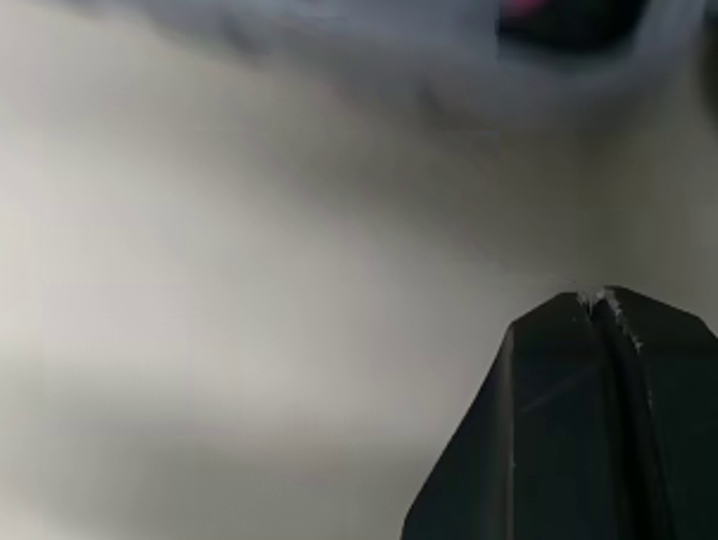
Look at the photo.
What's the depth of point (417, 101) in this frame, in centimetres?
about 12.0 cm
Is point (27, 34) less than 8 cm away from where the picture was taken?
no
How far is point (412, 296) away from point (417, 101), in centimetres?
about 2.5 cm
